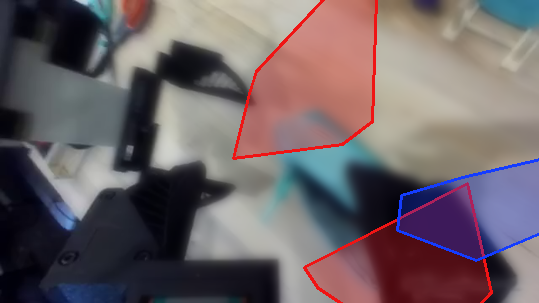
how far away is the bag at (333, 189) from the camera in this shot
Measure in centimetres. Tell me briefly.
Looks like 30.4 centimeters.
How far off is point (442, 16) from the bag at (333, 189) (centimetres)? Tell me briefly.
About 24.5 centimeters, straight-line.
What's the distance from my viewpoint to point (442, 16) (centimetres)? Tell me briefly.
Approximately 35.8 centimeters.
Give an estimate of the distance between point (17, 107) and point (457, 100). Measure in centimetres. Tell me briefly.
roughly 40.3 centimeters
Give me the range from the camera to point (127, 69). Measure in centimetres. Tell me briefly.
That's 58.5 centimeters.
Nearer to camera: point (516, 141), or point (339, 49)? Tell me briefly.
Looks like point (516, 141).
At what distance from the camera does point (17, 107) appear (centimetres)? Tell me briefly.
Approximately 19.3 centimeters.
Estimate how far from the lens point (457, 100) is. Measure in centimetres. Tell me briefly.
Looks like 35.1 centimeters.
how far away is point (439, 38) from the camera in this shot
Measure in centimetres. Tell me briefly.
35.9 centimeters, roughly.
